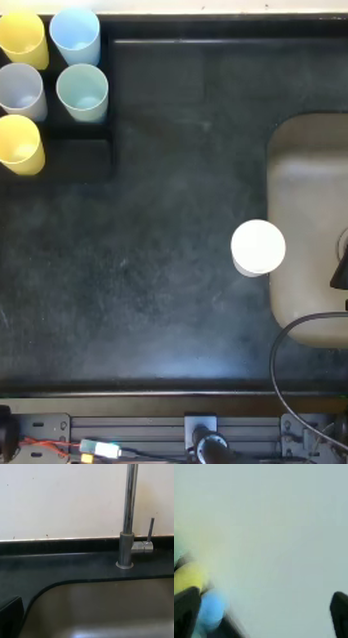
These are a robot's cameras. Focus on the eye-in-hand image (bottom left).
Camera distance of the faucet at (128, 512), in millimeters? roughly 367mm
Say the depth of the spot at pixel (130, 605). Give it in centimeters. roughly 38.3cm
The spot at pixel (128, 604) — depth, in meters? roughly 0.384m
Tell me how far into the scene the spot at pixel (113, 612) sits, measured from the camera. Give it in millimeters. roughly 378mm
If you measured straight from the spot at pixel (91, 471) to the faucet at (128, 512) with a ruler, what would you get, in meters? roughly 0.156m
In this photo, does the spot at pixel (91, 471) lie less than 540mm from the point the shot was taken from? yes
